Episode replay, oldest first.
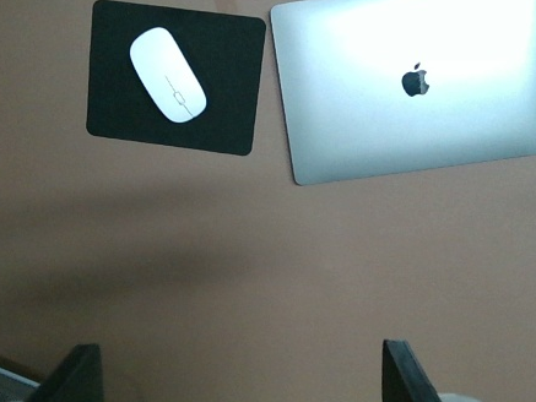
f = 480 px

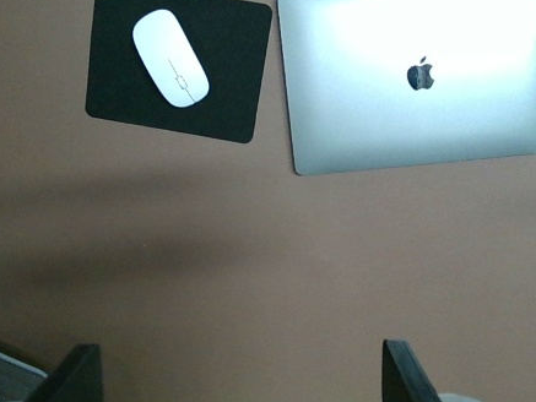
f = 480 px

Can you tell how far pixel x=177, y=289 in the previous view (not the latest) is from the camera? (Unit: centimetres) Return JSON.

{"result_cm": 62.6}

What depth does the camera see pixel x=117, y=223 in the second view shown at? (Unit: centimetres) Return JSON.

{"result_cm": 60.8}

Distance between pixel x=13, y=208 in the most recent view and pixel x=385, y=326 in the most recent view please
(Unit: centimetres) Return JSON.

{"result_cm": 50.1}

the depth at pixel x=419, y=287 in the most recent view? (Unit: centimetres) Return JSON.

{"result_cm": 60.1}

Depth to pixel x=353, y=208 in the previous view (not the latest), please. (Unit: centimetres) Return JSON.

{"result_cm": 58.1}

